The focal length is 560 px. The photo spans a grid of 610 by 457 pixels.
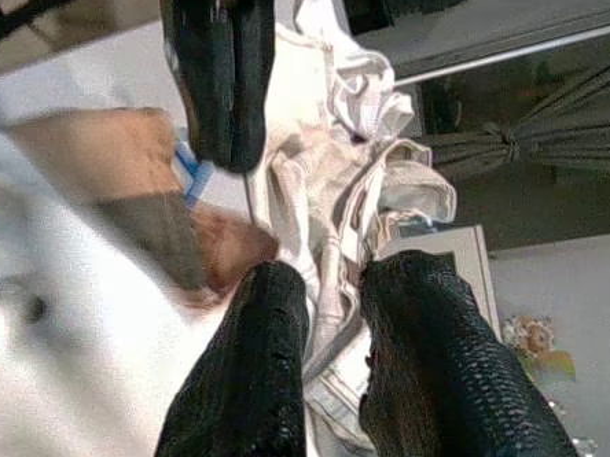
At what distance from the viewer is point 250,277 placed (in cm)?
9.5

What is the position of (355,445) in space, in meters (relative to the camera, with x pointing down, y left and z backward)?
(0.179, -0.040, -0.454)

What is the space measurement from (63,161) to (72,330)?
8.7 centimetres

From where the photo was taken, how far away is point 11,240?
0.18m

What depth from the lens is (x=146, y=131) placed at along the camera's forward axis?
0.26m

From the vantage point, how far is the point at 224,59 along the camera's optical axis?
6.78 inches

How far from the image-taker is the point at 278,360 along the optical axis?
0.238 feet

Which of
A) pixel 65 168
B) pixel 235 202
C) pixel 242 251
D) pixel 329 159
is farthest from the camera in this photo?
pixel 329 159

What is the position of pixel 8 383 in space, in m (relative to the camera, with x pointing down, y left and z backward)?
(0.049, 0.094, -0.171)

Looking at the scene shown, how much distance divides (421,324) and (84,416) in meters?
0.14

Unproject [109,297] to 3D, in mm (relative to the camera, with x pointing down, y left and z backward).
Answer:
(25, 70, -194)

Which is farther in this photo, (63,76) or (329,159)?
(329,159)

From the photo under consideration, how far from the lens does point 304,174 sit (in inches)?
21.84

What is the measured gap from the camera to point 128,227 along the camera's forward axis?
0.797 ft

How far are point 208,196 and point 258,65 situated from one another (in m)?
0.26

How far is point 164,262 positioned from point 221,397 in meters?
0.19

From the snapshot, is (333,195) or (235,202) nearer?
(235,202)

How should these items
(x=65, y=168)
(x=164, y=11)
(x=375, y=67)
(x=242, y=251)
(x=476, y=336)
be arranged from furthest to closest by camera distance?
1. (x=375, y=67)
2. (x=242, y=251)
3. (x=65, y=168)
4. (x=164, y=11)
5. (x=476, y=336)

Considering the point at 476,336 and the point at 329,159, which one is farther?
the point at 329,159

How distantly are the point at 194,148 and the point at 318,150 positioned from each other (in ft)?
1.43

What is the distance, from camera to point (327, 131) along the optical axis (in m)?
0.77

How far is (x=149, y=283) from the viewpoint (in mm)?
216

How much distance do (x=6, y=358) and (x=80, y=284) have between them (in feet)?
0.10
